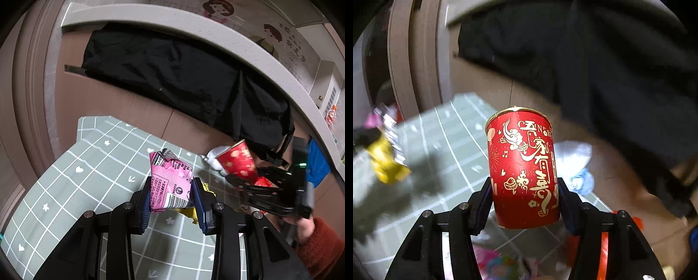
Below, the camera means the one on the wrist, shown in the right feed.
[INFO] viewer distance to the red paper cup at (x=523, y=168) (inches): 3.3
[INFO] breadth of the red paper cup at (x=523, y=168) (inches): 1.9
